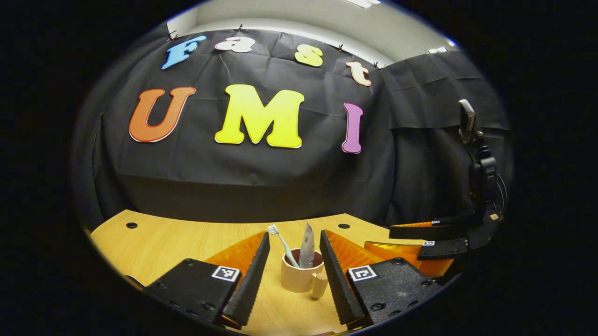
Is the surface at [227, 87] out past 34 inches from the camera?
no
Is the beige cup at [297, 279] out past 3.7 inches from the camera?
yes
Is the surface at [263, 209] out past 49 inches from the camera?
no
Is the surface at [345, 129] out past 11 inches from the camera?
yes
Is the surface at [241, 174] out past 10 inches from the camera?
yes
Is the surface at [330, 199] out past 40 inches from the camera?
no
